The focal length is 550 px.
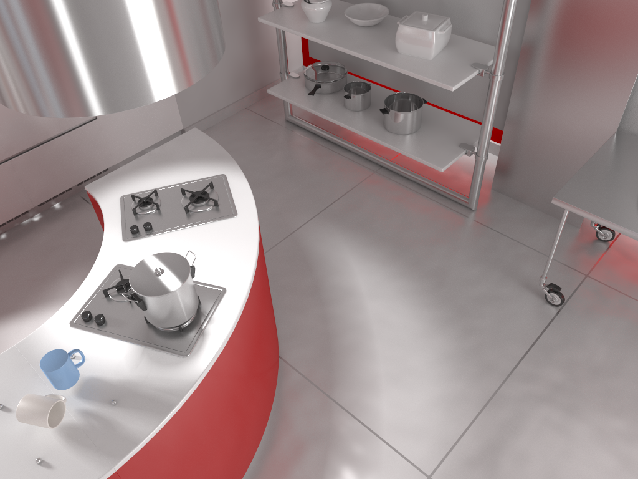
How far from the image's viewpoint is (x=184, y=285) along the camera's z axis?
1709mm

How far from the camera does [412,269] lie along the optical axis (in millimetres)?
3159

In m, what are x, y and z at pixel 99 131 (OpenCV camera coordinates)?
(-1.47, -0.72, 3.69)

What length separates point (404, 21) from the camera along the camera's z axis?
9.88 feet

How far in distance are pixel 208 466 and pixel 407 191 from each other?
89.8 inches

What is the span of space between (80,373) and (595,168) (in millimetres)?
2393

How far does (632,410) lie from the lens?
2474 mm

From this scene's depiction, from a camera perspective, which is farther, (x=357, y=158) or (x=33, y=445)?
(x=357, y=158)

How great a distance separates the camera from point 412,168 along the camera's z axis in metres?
3.84

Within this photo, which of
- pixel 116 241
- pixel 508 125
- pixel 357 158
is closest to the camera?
pixel 116 241

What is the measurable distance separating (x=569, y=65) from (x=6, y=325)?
3290mm

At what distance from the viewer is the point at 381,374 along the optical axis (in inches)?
105

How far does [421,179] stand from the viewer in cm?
367

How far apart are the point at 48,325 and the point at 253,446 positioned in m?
0.95

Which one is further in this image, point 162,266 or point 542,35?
point 542,35

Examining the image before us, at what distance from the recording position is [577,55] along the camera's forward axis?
2787mm

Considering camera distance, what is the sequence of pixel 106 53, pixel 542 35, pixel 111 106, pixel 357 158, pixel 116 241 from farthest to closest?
1. pixel 357 158
2. pixel 542 35
3. pixel 116 241
4. pixel 111 106
5. pixel 106 53

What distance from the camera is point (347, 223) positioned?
136 inches

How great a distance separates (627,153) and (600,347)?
38.1 inches

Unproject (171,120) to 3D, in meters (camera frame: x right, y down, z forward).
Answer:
(-1.09, -0.88, 4.07)

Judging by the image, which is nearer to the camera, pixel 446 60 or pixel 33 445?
pixel 33 445

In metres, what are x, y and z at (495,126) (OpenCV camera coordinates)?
(1.10, -0.70, 3.45)

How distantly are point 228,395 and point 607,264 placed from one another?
91.2 inches
